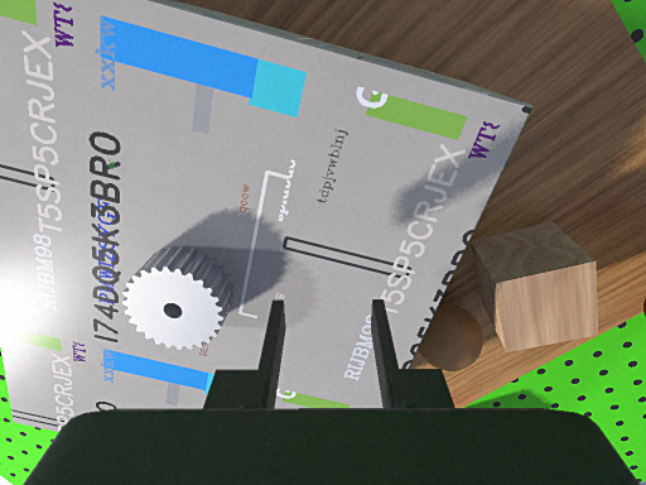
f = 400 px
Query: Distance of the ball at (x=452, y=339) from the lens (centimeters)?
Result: about 24.1 cm
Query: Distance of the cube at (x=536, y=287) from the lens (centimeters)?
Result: about 20.9 cm
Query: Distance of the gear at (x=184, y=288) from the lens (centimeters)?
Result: about 16.1 cm
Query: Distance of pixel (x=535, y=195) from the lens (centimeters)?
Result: about 23.7 cm
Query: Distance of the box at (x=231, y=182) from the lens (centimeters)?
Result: about 15.9 cm
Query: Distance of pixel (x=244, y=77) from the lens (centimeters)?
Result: about 14.1 cm
